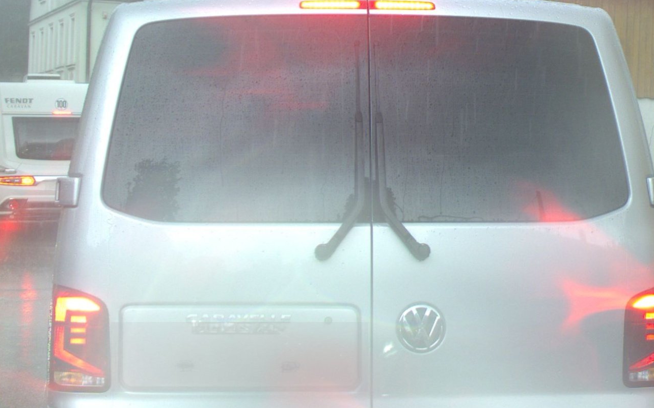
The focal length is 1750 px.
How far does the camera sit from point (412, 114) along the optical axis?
4706mm

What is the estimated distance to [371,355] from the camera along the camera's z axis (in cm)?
469

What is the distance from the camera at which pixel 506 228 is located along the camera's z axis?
4743mm

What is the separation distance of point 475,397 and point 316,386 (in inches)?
17.0

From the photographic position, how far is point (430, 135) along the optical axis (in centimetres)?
467

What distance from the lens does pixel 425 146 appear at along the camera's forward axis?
469 cm

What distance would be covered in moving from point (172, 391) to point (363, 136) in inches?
33.8

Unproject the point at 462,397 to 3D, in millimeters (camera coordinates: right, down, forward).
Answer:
(365, 518, 4712)

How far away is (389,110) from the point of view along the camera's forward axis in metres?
4.72

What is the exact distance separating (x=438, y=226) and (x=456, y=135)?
25cm

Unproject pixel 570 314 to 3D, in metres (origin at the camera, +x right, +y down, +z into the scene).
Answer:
(0.66, 0.30, 4.74)

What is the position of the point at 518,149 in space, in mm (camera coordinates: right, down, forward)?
(525, -149, 4761)

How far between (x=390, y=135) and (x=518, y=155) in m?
0.37

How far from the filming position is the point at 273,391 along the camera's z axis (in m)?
4.68

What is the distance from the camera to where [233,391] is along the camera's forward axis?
4.68 m

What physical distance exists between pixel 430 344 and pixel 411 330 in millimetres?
66

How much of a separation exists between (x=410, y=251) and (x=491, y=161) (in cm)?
34

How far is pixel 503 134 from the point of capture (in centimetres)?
468
